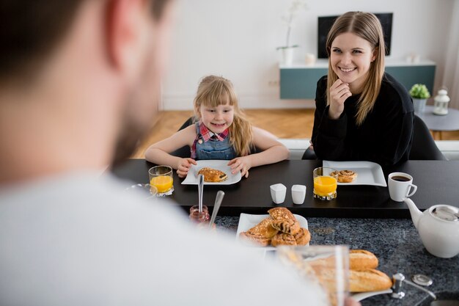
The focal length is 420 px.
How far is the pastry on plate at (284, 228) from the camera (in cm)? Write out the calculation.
Opposite edges: (272, 226), (301, 227)
True size ≈ 8.6 cm
Size in pixels = sqrt((301 - 272)^2 + (227 - 226)^2) = 29 px
Distance from the camera = focal length * true size / size in pixels = 420 * 8.6 / 29 = 124.6 cm
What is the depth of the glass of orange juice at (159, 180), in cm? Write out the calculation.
Opposite edges: (160, 165), (160, 195)
True size ≈ 11.8 cm
Size in pixels = 195 - 165 = 30 px
Distance from the camera = focal length * true size / size in pixels = 420 * 11.8 / 30 = 165.2 cm
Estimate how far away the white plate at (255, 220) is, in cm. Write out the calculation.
Opposite edges: (236, 227), (308, 228)
True size ≈ 23.6 cm
Size in pixels = sqrt((308 - 236)^2 + (228 - 227)^2) = 72 px
Distance from the camera = focal length * true size / size in pixels = 420 * 23.6 / 72 = 137.7 cm
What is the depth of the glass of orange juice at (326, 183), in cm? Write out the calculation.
Opposite edges: (325, 167), (325, 200)
True size ≈ 11.8 cm
Size in pixels = 200 - 167 = 33 px
Distance from the camera = focal length * true size / size in pixels = 420 * 11.8 / 33 = 150.2 cm
